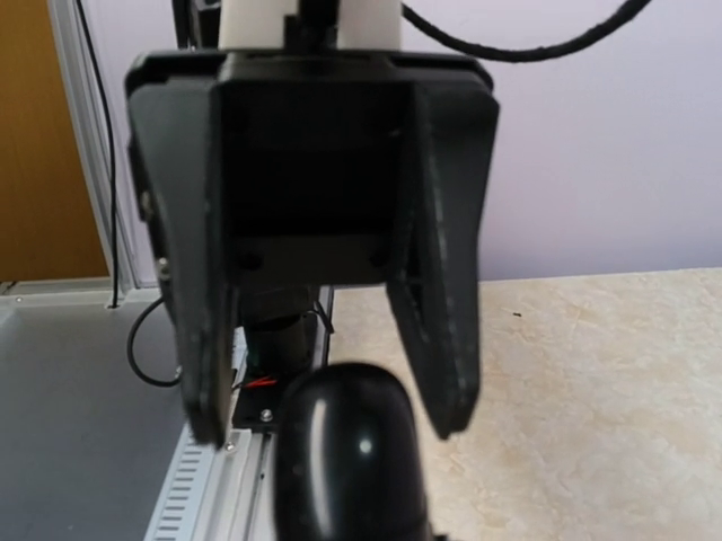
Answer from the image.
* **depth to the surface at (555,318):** 26 inches
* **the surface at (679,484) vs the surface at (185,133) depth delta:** 12 inches
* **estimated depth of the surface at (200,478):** 19 inches
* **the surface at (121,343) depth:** 27 inches
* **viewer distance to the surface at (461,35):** 26 inches
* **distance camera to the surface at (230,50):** 6 inches
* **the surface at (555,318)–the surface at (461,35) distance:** 14 inches
